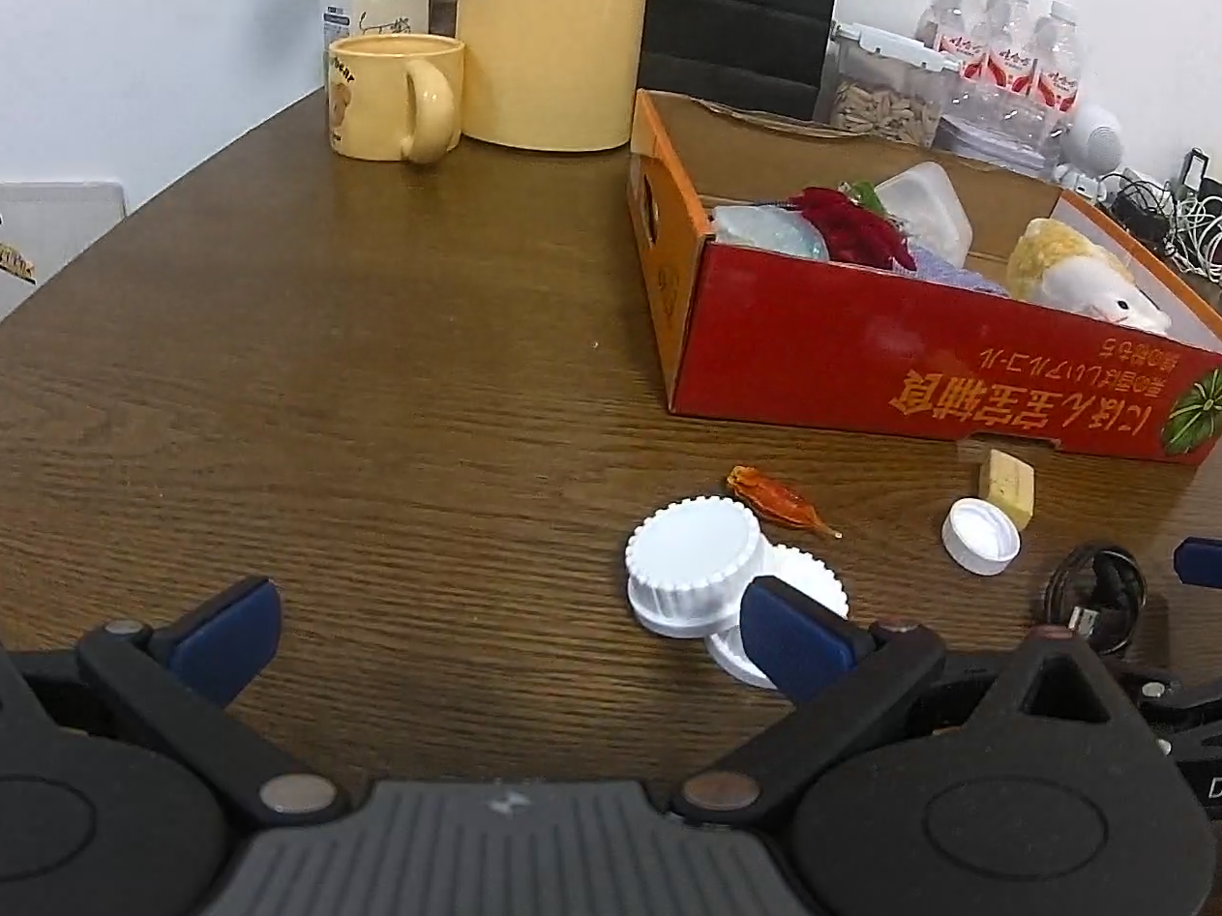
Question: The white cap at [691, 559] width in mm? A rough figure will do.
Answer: 34

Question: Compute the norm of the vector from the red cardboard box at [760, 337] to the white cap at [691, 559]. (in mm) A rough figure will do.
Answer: 94

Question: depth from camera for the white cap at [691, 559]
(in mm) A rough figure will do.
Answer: 179

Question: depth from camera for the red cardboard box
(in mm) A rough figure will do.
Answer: 237

